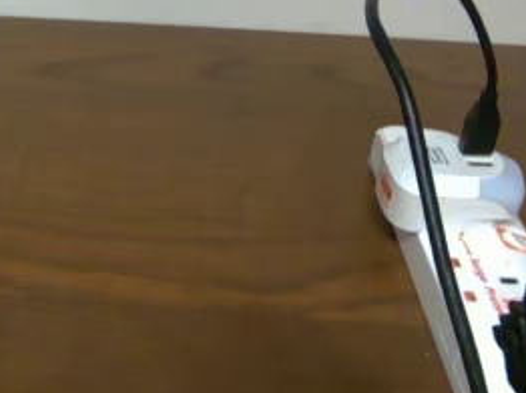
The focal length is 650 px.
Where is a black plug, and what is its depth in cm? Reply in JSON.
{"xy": [480, 131], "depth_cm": 33.6}
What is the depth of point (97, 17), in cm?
62.2
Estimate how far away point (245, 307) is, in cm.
31.7
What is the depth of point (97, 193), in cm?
39.1
